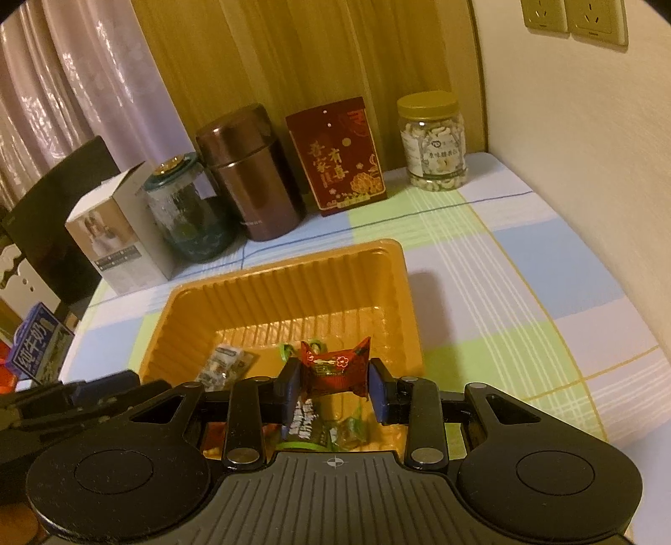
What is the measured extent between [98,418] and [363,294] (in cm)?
26.1

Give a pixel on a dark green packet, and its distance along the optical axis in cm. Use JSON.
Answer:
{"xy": [310, 428], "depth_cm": 23.4}

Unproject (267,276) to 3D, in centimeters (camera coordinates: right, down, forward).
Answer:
(-7.1, -1.4, 31.9)

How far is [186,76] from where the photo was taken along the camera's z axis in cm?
36.2

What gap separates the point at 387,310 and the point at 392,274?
4.9cm

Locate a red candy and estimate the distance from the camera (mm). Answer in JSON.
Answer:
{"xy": [336, 369], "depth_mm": 133}

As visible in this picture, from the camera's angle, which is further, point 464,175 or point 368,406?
point 464,175

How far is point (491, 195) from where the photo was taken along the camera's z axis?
0.41 metres

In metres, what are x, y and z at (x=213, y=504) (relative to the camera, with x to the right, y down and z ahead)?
(-0.021, 0.037, 0.042)

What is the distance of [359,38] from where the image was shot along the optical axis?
35.7cm

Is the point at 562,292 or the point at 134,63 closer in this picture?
the point at 562,292

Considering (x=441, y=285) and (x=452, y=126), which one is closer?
(x=441, y=285)

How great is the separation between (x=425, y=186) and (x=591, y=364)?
343mm

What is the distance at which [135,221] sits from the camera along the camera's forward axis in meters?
0.40

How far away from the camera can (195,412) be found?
0.247ft

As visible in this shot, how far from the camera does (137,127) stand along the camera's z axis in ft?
3.48

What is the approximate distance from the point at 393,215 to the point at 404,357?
263mm

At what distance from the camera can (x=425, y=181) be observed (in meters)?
0.44

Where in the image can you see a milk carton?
(36,348)

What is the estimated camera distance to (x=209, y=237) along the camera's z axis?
45.5cm
